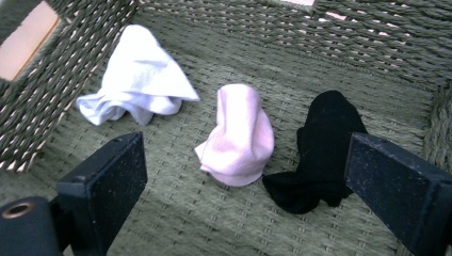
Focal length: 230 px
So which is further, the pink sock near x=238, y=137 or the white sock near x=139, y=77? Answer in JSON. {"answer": "white sock"}
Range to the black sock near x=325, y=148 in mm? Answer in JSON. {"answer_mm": 173}
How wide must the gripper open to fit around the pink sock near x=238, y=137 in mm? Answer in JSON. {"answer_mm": 58}
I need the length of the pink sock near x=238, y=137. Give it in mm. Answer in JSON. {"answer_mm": 88}
